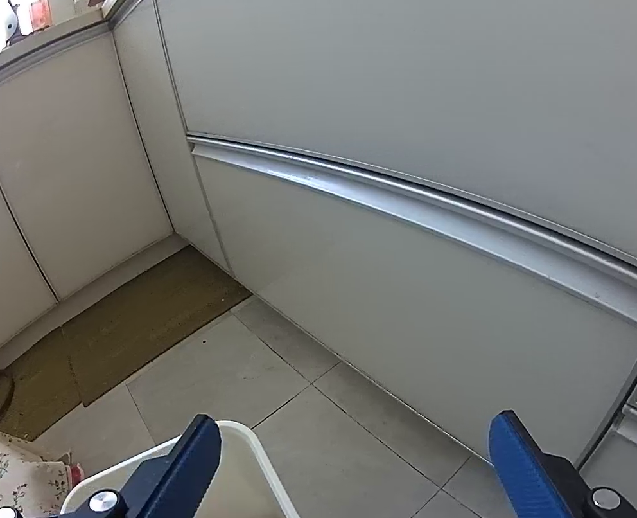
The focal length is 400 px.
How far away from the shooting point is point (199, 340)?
83.4cm

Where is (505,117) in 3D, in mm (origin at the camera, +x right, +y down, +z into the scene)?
(117, -95, 224)

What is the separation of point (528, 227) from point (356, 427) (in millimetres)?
462

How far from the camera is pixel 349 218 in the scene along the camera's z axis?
1.349ft

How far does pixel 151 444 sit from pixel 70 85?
33.66 inches

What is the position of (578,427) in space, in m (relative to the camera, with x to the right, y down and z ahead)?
(0.226, 0.140, 0.268)

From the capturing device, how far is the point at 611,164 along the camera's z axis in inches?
6.97

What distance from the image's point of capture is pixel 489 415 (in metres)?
0.37

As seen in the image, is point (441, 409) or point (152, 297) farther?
point (152, 297)

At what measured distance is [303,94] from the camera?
375 millimetres

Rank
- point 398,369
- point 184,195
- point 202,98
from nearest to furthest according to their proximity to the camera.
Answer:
point 398,369, point 202,98, point 184,195

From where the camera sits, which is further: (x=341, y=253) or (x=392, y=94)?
(x=341, y=253)

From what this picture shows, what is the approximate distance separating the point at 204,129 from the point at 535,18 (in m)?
0.54

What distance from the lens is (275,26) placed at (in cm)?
35.3

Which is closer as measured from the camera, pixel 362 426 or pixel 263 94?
pixel 263 94

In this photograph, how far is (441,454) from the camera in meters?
0.52

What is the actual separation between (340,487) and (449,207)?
434 millimetres

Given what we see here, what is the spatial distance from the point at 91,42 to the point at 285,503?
1.06 metres

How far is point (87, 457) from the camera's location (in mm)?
610

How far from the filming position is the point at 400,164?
0.32m

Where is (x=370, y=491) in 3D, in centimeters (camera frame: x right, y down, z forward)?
(7.0, 32.9, 49.1)

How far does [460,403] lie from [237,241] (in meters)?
0.48

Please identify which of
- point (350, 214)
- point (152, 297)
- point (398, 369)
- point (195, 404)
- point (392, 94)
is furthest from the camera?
point (152, 297)
